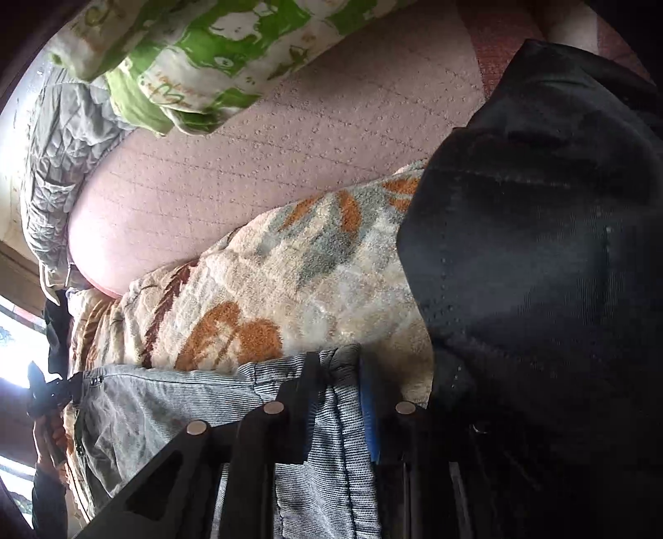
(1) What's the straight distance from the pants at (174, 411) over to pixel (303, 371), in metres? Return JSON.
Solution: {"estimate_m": 0.148}
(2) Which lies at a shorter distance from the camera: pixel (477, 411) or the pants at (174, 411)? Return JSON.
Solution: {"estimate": "pixel (477, 411)"}
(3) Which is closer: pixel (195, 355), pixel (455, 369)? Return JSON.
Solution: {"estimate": "pixel (455, 369)"}
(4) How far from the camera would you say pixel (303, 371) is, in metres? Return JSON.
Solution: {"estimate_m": 0.109}
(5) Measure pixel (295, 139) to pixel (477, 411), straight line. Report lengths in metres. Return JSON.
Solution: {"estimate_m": 0.188}
